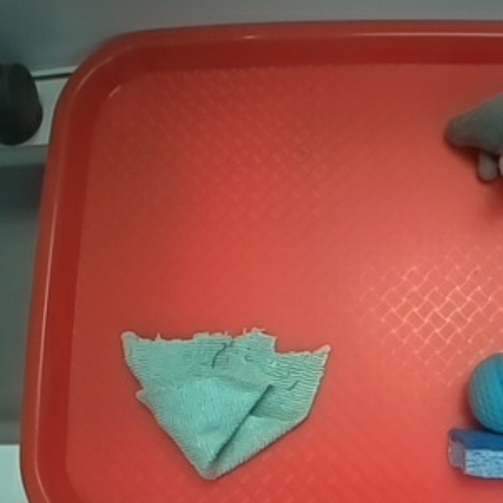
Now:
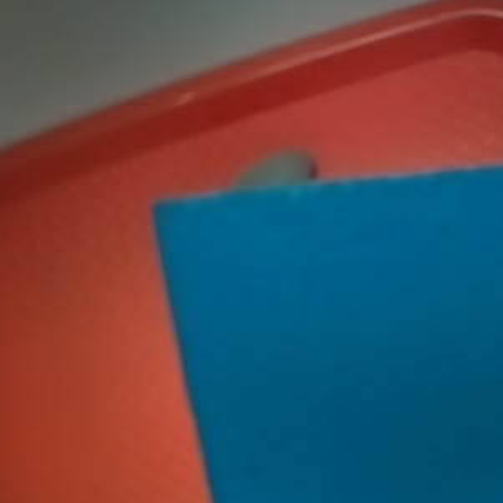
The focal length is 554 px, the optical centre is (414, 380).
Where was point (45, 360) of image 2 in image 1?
[288, 191]
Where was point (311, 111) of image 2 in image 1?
out of view
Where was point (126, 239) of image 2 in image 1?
[382, 122]
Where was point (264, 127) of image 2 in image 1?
out of view
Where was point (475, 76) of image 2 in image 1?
out of view
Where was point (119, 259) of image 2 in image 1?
[372, 135]
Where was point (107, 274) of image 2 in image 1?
[360, 143]
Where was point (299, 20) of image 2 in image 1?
out of view
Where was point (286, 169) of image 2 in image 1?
out of view
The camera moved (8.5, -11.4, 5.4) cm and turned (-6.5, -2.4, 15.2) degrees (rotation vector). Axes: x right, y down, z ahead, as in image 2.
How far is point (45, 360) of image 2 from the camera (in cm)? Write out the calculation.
In image 1: (288, 191)
Lens distortion: too large to triangulate
Depth by eye: about 25.6 cm
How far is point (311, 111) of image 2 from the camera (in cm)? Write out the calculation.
In image 1: out of view, so can't triangulate
Depth by eye: about 24.9 cm
